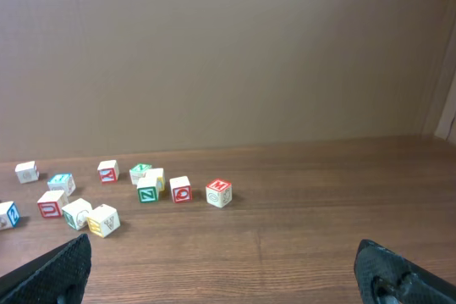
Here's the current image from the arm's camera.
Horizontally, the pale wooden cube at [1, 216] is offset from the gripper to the left.
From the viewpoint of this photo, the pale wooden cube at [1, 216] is 39.2 cm away.
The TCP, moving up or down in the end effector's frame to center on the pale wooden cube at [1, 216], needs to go 17.7 cm down.
